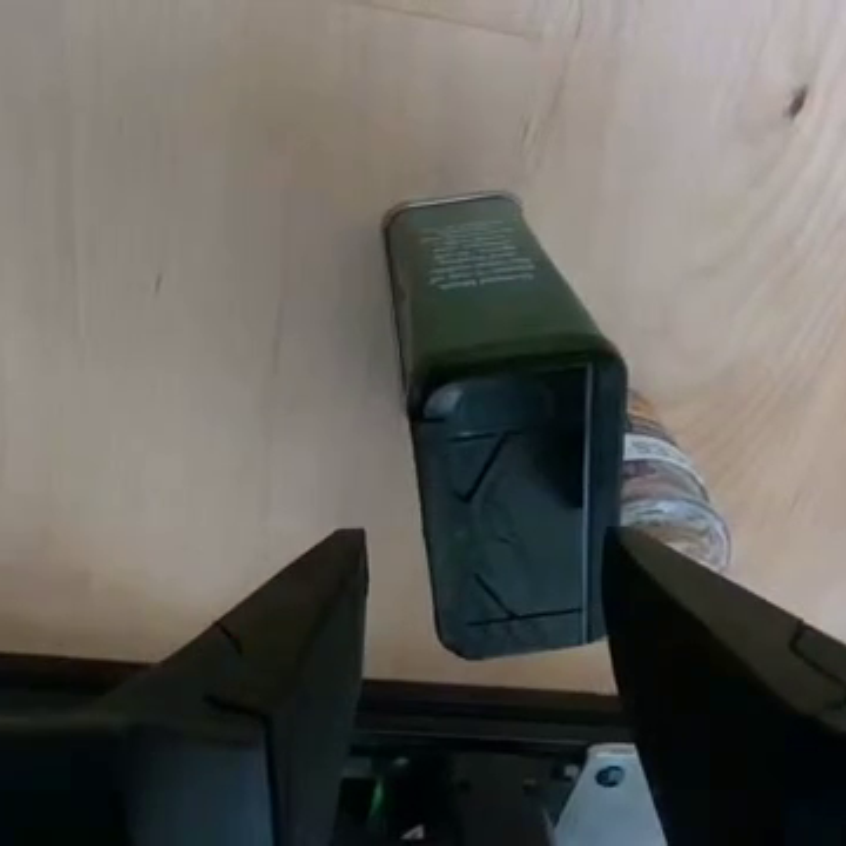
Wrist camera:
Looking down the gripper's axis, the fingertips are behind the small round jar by 1.9 inches.
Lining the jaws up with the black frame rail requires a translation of 5.2 inches left and 3.9 inches down.
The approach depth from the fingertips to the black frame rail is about 3.6 inches.
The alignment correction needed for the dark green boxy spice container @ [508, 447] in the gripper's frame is 0.1 inches right and 0.6 inches up.
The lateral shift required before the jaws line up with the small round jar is 1.8 inches right.
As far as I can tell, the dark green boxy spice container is 4.2 inches from the camera.
